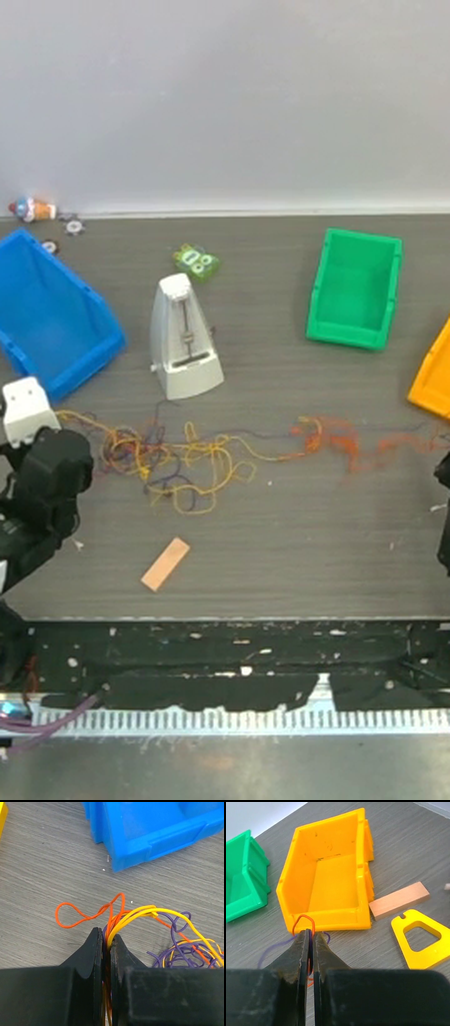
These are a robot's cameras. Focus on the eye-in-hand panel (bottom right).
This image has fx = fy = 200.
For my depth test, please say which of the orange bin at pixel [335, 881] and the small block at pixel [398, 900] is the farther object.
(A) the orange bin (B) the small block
A
